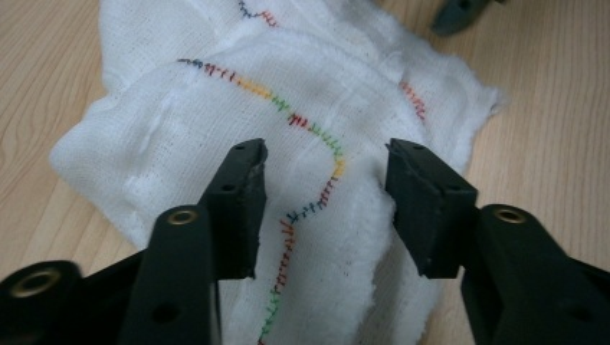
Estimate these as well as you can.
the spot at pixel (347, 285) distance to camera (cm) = 9
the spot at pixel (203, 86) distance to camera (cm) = 10
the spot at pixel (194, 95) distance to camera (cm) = 10
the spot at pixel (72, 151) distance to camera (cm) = 10
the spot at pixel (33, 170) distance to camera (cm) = 14
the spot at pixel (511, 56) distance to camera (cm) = 14
